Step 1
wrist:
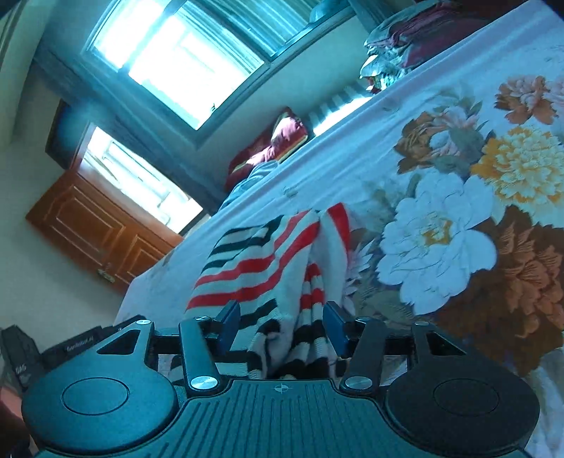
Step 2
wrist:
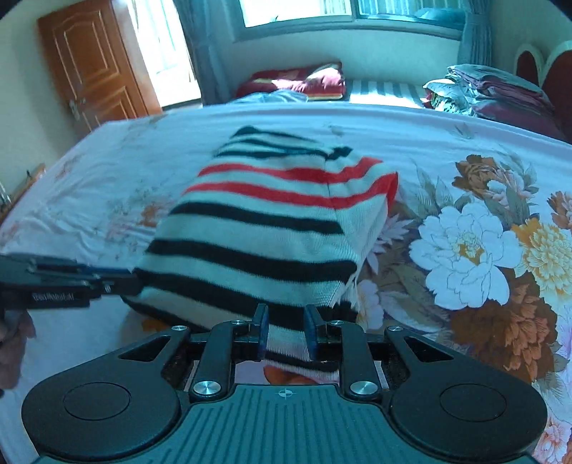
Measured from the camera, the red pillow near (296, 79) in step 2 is 1.41 m away.
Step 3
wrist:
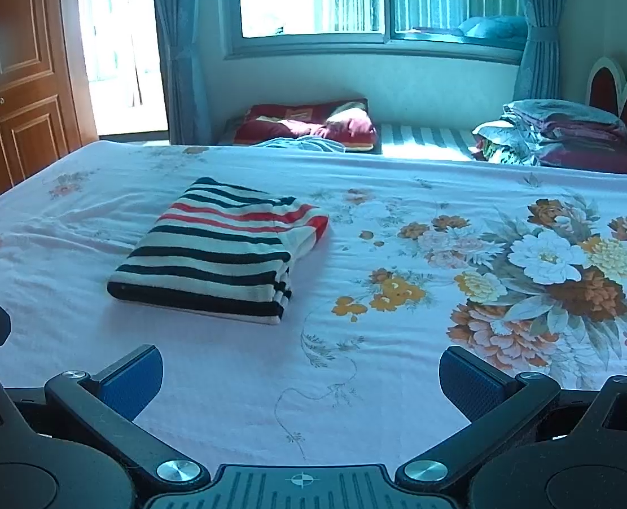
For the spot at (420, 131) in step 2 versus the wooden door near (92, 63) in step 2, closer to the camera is the spot at (420, 131) in step 2.
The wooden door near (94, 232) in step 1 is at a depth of 2.14 m.
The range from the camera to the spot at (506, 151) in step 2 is 0.32 m.
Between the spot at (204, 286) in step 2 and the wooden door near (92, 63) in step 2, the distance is 2.64 m.
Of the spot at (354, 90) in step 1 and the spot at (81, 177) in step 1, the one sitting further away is the spot at (81, 177) in step 1.
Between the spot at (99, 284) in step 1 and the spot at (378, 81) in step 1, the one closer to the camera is the spot at (378, 81) in step 1.
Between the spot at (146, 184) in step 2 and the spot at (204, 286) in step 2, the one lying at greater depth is the spot at (146, 184) in step 2.
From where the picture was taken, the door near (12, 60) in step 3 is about 1.84 m away.
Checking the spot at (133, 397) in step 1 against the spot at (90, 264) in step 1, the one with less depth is the spot at (133, 397) in step 1.
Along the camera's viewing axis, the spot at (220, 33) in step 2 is 1.51 m out.
